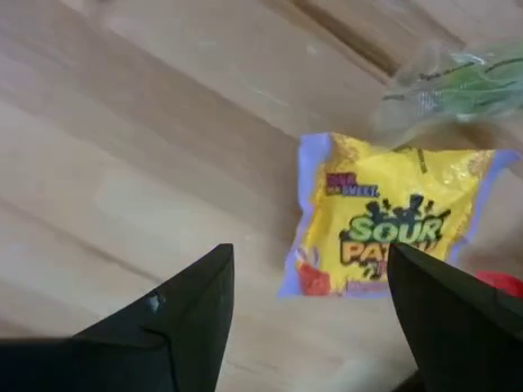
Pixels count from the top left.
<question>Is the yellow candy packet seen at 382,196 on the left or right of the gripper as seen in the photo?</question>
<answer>right</answer>
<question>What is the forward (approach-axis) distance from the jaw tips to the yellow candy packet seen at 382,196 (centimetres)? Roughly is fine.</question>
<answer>2 centimetres</answer>
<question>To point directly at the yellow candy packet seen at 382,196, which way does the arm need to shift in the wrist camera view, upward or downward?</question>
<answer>up</answer>
